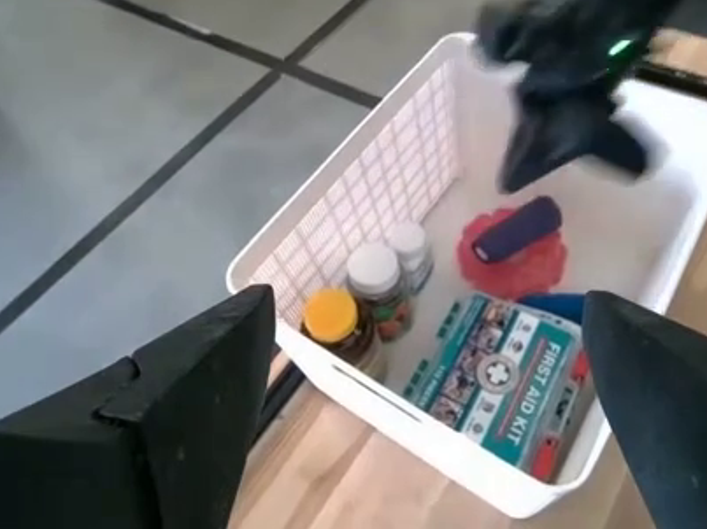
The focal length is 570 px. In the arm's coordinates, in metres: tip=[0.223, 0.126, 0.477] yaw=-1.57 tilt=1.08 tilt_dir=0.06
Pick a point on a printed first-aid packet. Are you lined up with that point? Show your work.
Printed first-aid packet: pixel (504, 373)
Spot straight below the gripper: below the image
Error right in the image ~ 0.048 m
Error up in the image ~ 0.171 m
Image right, in the arm's axes = (cos(yaw), sin(yaw)) = (cos(-1.57), sin(-1.57)) = (0.001, -1.000)
Image up, in the arm's axes = (-sin(yaw), cos(yaw)) = (1.000, 0.001)
Move = error right * image right + error up * image up = 0.048 * (0.001, -1.000) + 0.171 * (1.000, 0.001) = (0.171, -0.048) m
Target = tip + move = (0.223, 0.126) + (0.171, -0.048) = (0.394, 0.078) m
Length of the move = sqrt(0.171**2 + (-0.048)**2) = 0.178 m
Lined up (within 0.02 m)? 0.178 >= 0.02, so no
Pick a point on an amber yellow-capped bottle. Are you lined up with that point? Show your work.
Amber yellow-capped bottle: pixel (332, 321)
Spot straight below the gripper: below the image
Error right in the image ~ -0.098 m
Error up in the image ~ 0.210 m
Image right, in the arm's axes = (cos(yaw), sin(yaw)) = (cos(-1.57), sin(-1.57)) = (0.001, -1.000)
Image up, in the arm's axes = (-sin(yaw), cos(yaw)) = (1.000, 0.001)
Move = error right * image right + error up * image up = -0.098 * (0.001, -1.000) + 0.210 * (1.000, 0.001) = (0.210, 0.098) m
Target = tip + move = (0.223, 0.126) + (0.210, 0.098) = (0.433, 0.224) m
Length of the move = sqrt(0.210**2 + 0.098**2) = 0.232 m
Lined up (within 0.02 m)? 0.232 >= 0.02, so no
